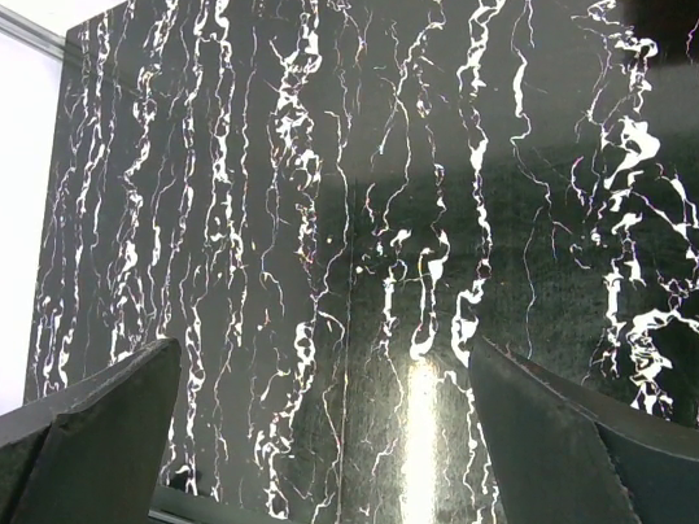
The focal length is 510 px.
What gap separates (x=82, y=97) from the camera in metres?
0.82

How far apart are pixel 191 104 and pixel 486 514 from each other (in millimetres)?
594

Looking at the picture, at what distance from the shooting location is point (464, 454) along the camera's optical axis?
43.1cm

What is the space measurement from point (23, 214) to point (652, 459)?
0.97 m

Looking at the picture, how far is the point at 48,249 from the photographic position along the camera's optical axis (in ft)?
2.63

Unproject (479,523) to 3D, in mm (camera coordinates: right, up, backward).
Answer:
(108, -218, -416)

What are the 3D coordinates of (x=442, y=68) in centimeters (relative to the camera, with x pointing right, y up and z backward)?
(9.0, 18.7, -50.3)

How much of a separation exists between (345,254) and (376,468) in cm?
21.0

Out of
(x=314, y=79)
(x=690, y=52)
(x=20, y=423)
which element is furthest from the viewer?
(x=314, y=79)

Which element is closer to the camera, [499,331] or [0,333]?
[499,331]

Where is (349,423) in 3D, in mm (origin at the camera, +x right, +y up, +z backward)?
(0, -157, -488)

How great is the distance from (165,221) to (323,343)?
0.981 ft

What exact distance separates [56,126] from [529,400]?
0.95m

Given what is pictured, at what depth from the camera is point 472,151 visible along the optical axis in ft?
1.55

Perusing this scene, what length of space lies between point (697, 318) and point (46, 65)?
101.0cm

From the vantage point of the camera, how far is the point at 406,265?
1.598 feet

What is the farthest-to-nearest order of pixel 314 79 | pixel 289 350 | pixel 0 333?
pixel 0 333 → pixel 314 79 → pixel 289 350

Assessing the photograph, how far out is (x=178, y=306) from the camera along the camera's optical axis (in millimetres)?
631

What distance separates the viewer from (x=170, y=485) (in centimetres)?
59.1

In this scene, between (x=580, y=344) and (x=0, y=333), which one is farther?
(x=0, y=333)

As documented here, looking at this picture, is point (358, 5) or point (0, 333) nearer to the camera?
point (358, 5)

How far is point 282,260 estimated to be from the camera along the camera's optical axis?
562 mm

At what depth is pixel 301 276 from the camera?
0.55 meters
